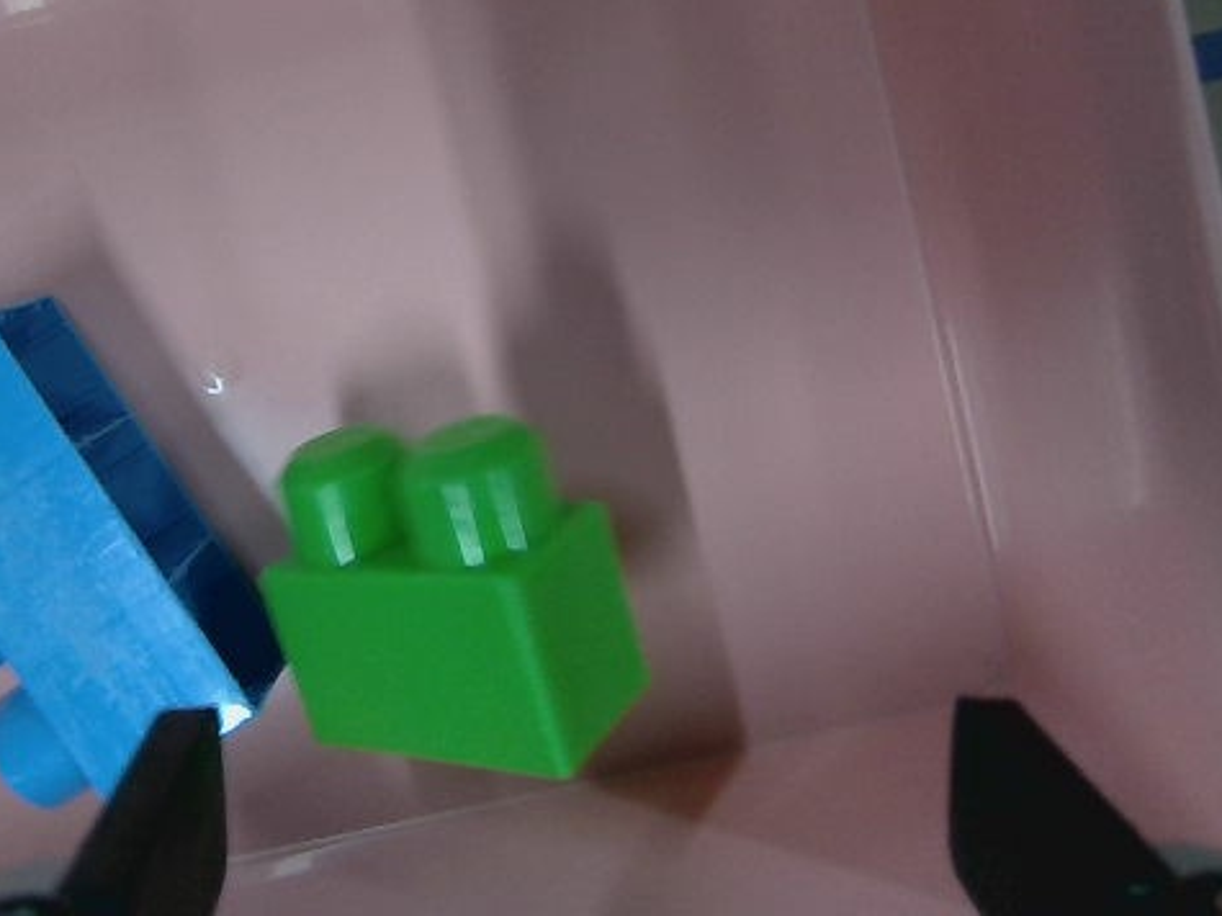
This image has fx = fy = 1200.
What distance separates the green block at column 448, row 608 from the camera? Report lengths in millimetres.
220 mm

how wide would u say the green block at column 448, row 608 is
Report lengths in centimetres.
7.0 cm

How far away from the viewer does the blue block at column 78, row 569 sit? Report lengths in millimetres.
237 mm

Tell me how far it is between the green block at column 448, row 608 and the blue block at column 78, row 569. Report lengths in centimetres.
7.6 cm

